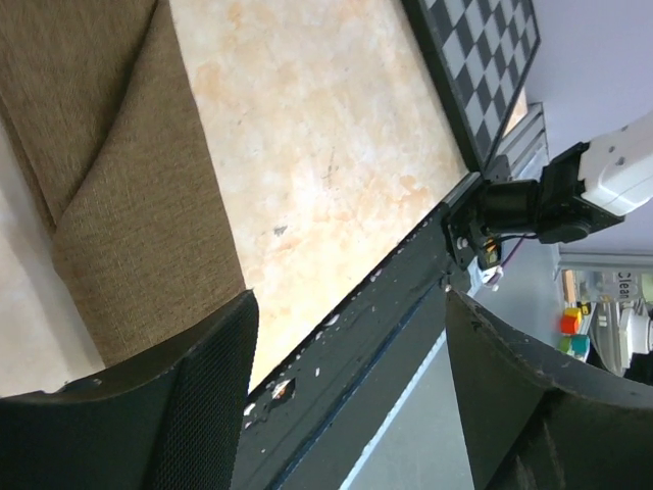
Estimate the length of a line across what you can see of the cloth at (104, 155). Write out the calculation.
Physical size ~ 7.9 cm
Opposite edges: (28, 184), (199, 119)
Size in pixels = sqrt((199 - 28)**2 + (184 - 119)**2) = 183 px
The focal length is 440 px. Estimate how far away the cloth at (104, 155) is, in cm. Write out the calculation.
Distance = focal length * physical size / size in pixels = 440 * 7.9 / 183 = 19.0 cm
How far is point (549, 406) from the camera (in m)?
0.071
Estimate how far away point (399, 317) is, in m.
0.406
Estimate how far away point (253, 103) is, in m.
0.273
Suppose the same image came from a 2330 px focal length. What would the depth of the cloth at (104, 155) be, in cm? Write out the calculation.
Distance = focal length * physical size / size in pixels = 2330 * 7.9 / 183 = 100.6 cm
